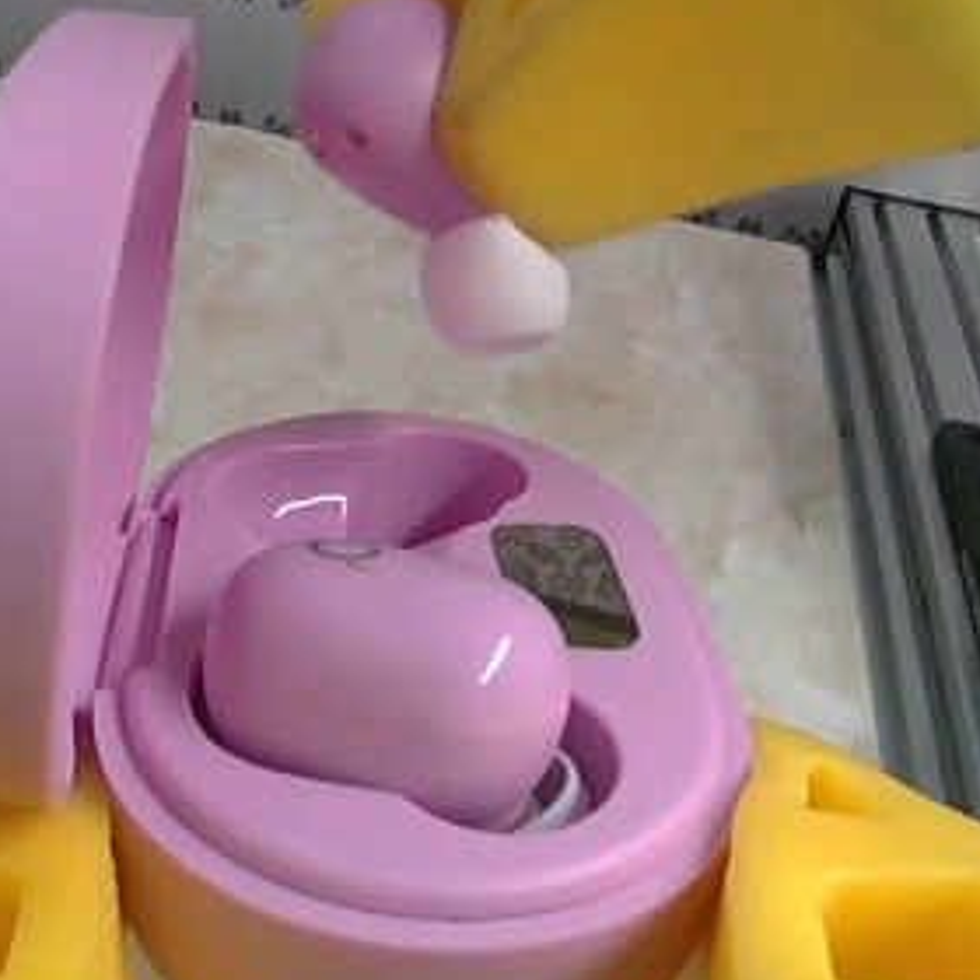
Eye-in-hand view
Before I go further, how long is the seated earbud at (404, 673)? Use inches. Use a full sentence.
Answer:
The estimate for the length of the seated earbud at (404, 673) is 0.8 inches.
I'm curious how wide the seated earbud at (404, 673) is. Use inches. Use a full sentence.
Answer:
The seated earbud at (404, 673) is roughly 0.5 inches across.
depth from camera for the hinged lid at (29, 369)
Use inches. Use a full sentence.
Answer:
Relative to the camera, the hinged lid at (29, 369) sits at a depth of 2.4 inches.
